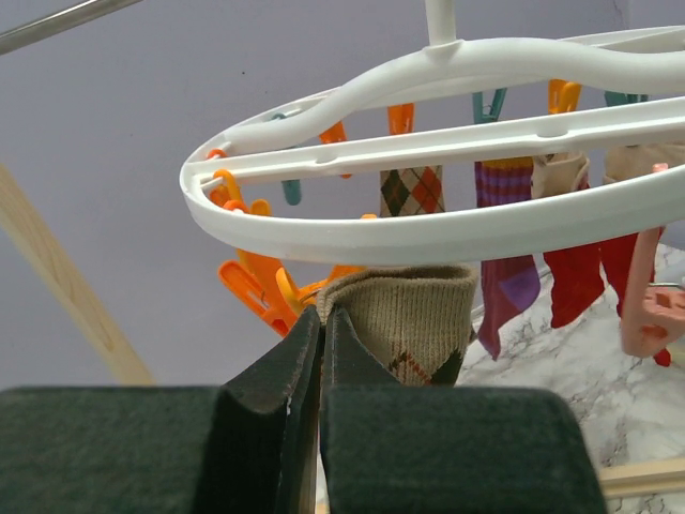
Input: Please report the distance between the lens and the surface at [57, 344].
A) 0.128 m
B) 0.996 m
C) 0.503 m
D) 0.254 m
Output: C
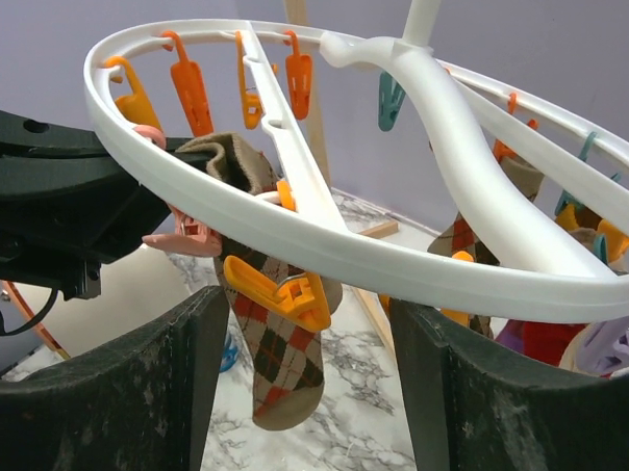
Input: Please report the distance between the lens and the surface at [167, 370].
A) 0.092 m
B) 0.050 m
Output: A
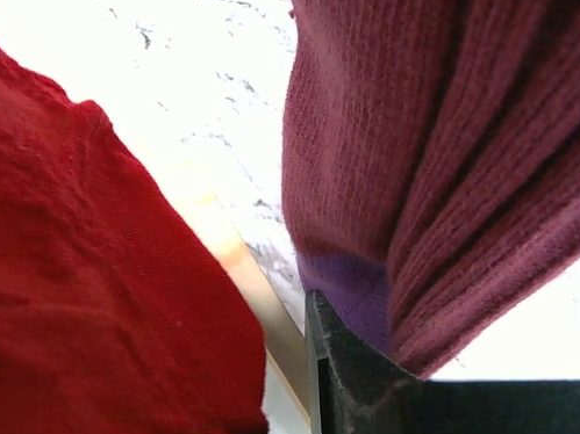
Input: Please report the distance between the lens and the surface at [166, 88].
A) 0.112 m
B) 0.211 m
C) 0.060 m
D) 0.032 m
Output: B
